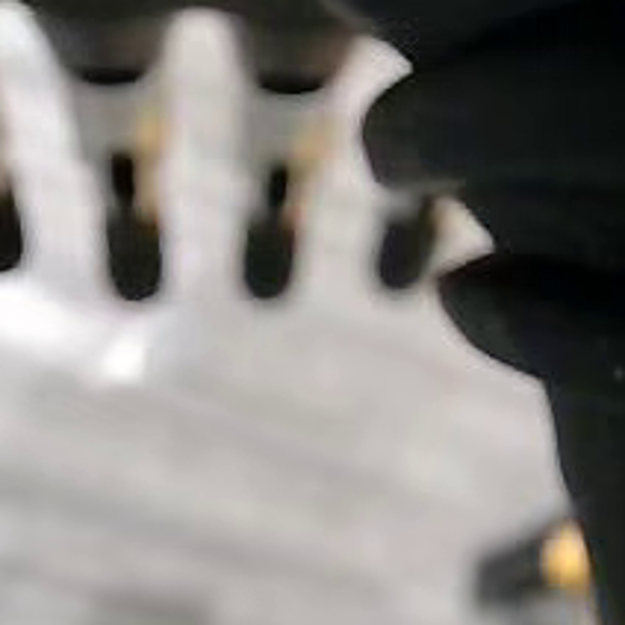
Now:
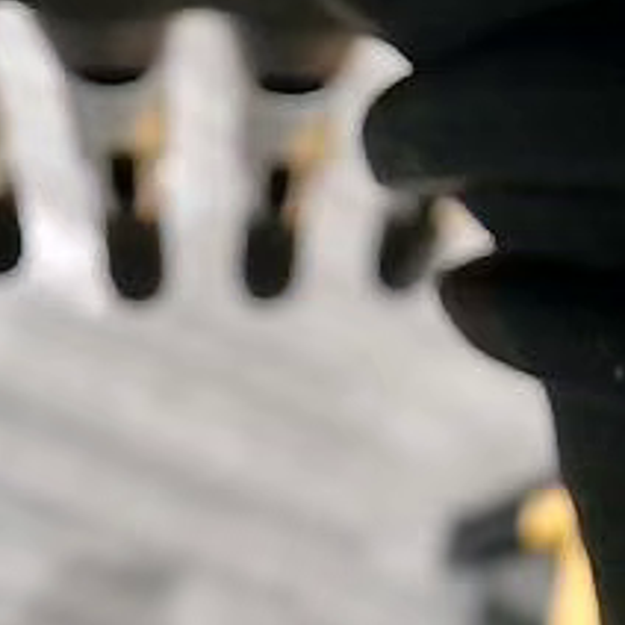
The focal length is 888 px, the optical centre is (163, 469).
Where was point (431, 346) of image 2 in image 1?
[440, 373]
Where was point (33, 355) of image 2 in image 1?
[46, 435]
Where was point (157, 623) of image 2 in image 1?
out of view
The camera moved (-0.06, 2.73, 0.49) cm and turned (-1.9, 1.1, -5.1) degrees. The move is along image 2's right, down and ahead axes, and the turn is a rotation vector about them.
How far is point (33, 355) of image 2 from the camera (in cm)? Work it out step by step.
Match in image 1: (46, 435)
Lens distortion: small
With the camera's turn undone = (46, 435) rotated by (1.9, -1.1, 5.1) degrees = (33, 394)
Parallax in y = 394 - 355 = 39 px
Pixels from centre = 394 - 469 = -75 px
Depth = (focal length · move down - pixels from centre · move ahead) / parallax = (888 · 2.73 - (-75) · 0.49) / 39 = (2424.24 - (-36.75)) / 39 = 2460.99 / 39 = 63.1 cm
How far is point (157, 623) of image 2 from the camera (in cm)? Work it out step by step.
Match in image 1: out of view, so can't triangulate
Estimated depth ≈ 59.9 cm
